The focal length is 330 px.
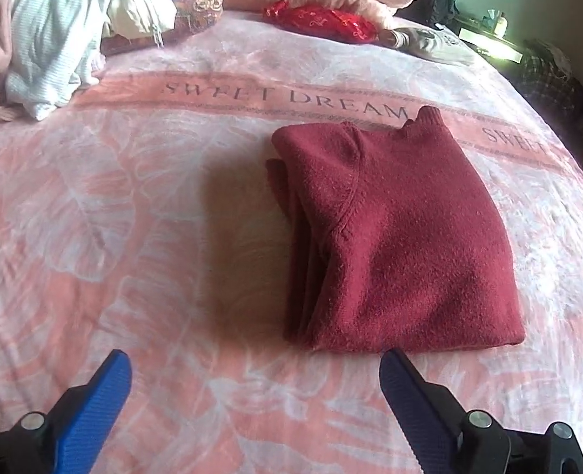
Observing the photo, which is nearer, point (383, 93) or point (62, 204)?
point (62, 204)

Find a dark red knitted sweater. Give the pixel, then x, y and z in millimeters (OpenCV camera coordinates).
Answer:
[396, 237], at (92, 0, 278)

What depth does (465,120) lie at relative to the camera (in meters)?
0.546

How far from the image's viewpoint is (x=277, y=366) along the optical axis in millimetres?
256

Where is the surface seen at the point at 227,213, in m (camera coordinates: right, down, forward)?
(-0.066, -0.025, 0.343)

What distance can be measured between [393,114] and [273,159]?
252 millimetres

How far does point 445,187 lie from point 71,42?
0.603 meters

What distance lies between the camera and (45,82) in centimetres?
40.7

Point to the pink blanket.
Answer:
(94,237)

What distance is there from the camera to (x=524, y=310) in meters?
0.308

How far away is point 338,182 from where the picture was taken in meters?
0.288

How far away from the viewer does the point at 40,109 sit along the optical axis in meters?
0.429

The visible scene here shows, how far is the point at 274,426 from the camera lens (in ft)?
0.736

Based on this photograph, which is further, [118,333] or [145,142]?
[145,142]

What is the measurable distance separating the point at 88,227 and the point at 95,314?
0.356ft

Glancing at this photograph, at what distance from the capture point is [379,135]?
378 millimetres

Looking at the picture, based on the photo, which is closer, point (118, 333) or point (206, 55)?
point (118, 333)

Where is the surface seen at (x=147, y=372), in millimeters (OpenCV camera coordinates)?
(-117, 111, 238)

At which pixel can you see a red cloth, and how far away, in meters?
(321, 18), 0.725 meters

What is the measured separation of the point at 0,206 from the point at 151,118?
0.840 feet
